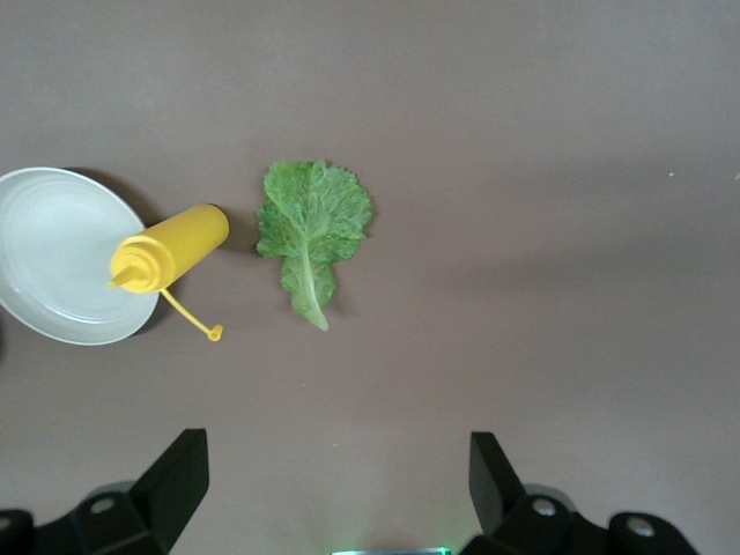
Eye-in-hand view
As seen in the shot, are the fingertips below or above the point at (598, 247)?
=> The fingertips appear below the point at (598, 247) in the shot.
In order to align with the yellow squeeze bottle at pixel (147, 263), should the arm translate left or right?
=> It's left for the yellow squeeze bottle at pixel (147, 263).
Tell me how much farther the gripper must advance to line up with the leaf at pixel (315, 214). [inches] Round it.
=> 12 in more.
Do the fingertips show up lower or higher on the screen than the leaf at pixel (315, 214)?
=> In the shot, the fingertips appear lower than the leaf at pixel (315, 214).
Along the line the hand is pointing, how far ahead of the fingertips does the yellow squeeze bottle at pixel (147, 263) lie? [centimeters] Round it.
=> 18 cm along the approach axis.
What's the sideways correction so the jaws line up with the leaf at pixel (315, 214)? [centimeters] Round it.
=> About 4 cm left, I think.
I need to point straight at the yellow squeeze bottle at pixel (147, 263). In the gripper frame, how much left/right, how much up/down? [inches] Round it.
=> To line the gripper up with the yellow squeeze bottle at pixel (147, 263) in its own frame, it should move 6 in left and 2 in up.
